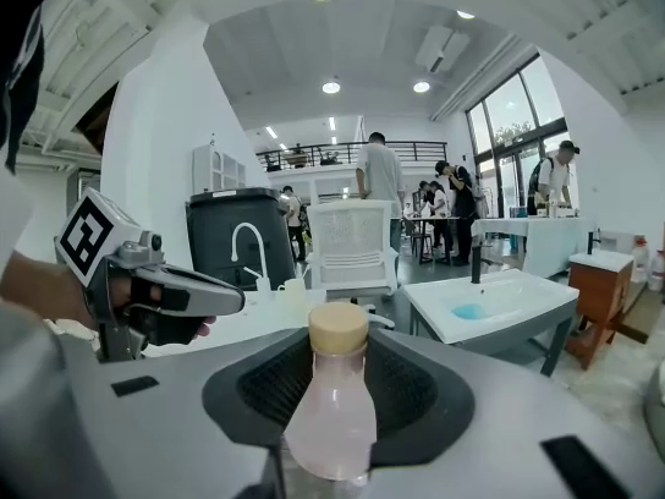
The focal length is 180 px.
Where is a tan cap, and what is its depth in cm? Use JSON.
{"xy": [339, 324], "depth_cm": 9.7}
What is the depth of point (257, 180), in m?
3.557
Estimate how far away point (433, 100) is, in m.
5.160
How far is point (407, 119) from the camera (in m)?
5.857
